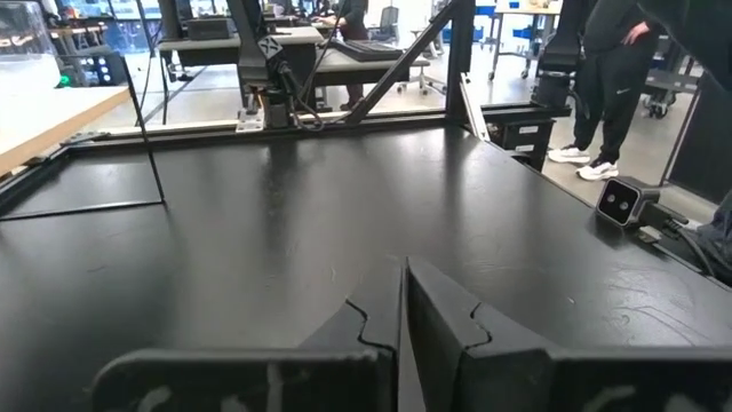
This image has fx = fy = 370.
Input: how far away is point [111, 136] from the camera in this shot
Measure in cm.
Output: 69.5 centimetres
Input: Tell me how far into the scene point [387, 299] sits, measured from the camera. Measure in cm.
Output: 7.6 centimetres
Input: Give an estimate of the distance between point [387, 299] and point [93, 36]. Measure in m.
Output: 5.126 metres
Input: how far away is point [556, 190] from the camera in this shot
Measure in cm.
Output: 49.4 centimetres
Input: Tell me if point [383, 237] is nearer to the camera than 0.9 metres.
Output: Yes
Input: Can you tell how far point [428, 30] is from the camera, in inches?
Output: 27.7 inches
